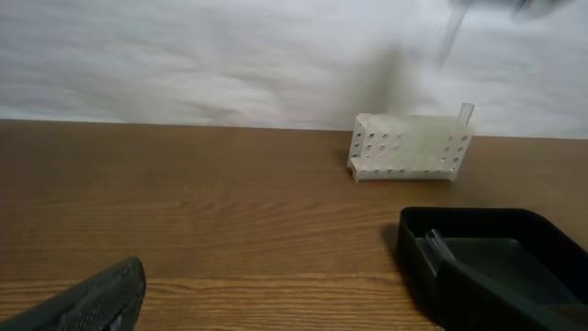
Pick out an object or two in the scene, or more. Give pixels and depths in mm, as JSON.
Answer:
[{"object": "plain white wall", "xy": [184, 55], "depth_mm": 551}]

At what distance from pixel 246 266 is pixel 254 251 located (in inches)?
0.89

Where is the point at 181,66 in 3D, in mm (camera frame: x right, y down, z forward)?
(-203, -189, 561)

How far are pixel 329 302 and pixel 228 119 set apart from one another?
44.0cm

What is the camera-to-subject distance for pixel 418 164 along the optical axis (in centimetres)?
48.1

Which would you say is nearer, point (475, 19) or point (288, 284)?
point (288, 284)

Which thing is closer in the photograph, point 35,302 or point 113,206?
point 35,302

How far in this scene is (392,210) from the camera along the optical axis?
42.0 centimetres

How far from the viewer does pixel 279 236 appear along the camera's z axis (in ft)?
1.173

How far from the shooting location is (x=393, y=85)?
609 millimetres

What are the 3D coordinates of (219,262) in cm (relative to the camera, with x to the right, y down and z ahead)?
(-7.4, 10.3, 31.8)

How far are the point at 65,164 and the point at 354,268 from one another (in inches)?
17.98

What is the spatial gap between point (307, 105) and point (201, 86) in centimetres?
21.5

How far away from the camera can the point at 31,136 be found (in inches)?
20.86

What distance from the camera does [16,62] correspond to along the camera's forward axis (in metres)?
0.537

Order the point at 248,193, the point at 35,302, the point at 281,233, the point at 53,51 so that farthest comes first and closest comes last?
the point at 53,51, the point at 248,193, the point at 281,233, the point at 35,302

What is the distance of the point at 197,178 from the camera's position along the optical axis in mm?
452

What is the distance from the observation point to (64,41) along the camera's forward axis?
524 mm
